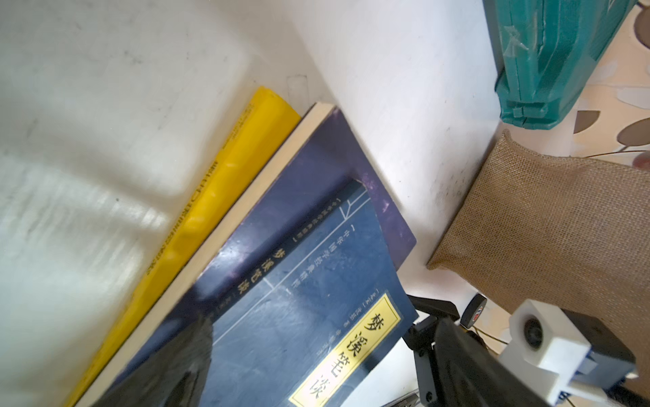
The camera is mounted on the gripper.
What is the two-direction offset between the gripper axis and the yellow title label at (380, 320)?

1.6 inches to the right / 2.4 inches down

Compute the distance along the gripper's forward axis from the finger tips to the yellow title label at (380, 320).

2.0 inches

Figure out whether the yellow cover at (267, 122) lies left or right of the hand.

left

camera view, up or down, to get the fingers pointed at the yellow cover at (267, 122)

up

